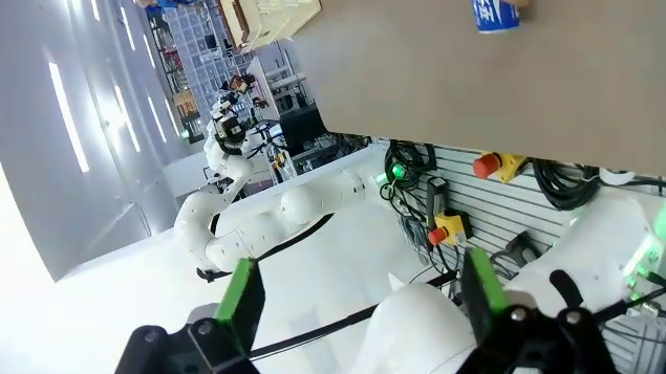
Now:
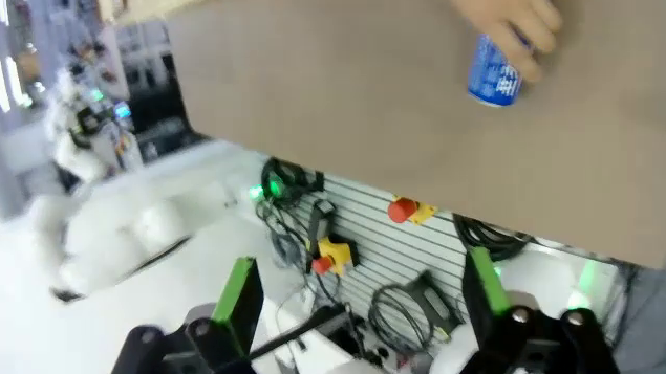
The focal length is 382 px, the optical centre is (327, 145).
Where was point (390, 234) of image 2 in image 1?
[494, 200]
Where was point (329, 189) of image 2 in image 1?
[442, 166]
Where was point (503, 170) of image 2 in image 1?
[532, 102]
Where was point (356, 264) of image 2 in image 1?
[469, 235]
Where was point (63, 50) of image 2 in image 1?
[216, 87]
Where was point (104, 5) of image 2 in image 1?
[236, 36]
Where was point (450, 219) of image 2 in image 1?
[533, 174]
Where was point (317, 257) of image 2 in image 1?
[433, 230]
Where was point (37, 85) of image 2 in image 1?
[196, 121]
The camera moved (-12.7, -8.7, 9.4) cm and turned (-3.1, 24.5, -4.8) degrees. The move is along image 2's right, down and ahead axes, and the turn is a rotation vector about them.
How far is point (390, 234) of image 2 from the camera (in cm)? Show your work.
Same point in image 1: (494, 200)
Lens distortion: too large to triangulate
Depth ≈ 71.8 cm
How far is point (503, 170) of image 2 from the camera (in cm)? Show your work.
Same point in image 1: (532, 102)
Lens distortion: too large to triangulate
Depth ≈ 36.8 cm
